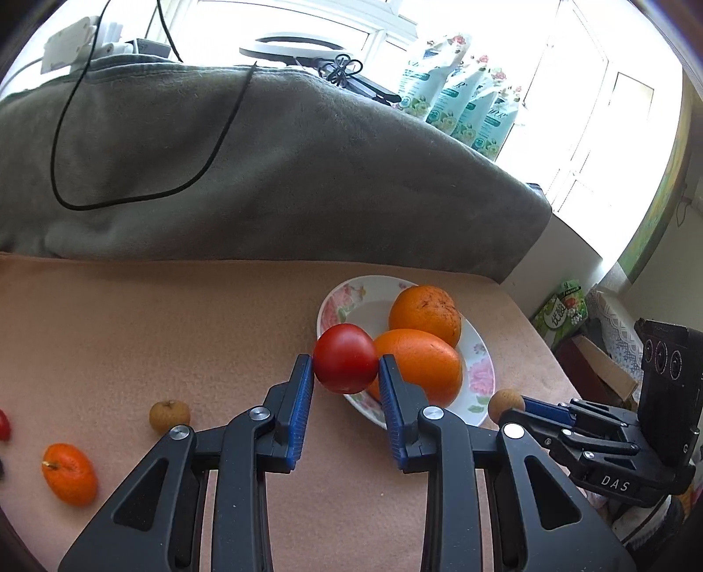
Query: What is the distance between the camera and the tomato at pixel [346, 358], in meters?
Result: 0.111 meters.
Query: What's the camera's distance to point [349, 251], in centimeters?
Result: 29.9 centimeters.
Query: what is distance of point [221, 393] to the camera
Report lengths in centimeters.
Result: 16.7 centimeters.
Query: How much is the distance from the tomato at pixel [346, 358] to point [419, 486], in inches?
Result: 5.3 inches.
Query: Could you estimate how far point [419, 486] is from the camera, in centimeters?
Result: 15.6 centimeters.
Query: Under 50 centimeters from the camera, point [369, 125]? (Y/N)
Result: Y.
